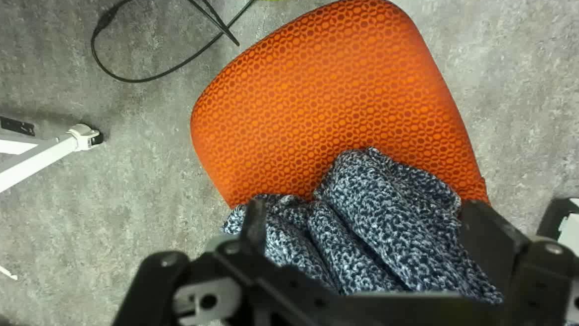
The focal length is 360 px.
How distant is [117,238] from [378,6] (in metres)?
1.43

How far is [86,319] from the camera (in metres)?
1.80

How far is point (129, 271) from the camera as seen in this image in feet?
5.38

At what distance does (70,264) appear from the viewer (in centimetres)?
167.7

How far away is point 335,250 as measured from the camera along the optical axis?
556 millimetres

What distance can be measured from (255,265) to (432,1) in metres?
1.14

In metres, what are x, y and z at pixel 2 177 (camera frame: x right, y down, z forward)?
(-0.812, 0.042, 1.034)

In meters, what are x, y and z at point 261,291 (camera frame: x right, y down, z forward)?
(-0.007, 0.032, 0.091)

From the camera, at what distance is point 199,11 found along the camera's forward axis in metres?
1.18

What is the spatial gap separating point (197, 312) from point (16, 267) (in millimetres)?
2112

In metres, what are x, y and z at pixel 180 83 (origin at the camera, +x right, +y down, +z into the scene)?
(-0.382, -0.279, 1.280)

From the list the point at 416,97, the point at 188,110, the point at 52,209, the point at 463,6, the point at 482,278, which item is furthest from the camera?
the point at 52,209

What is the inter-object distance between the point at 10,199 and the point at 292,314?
1944mm

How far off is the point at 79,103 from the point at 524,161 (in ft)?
5.18

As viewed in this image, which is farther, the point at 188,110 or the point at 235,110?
the point at 188,110

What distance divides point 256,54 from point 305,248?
40.1 cm

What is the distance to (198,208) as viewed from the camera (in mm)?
1461

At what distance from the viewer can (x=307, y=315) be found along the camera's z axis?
0.08 metres

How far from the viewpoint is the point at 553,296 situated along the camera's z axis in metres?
0.09

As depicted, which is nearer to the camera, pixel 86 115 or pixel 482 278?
pixel 482 278

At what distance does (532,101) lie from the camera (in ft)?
3.63

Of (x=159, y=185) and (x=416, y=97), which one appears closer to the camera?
(x=416, y=97)

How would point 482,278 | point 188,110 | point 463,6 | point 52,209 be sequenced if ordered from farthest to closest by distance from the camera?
point 52,209, point 188,110, point 463,6, point 482,278
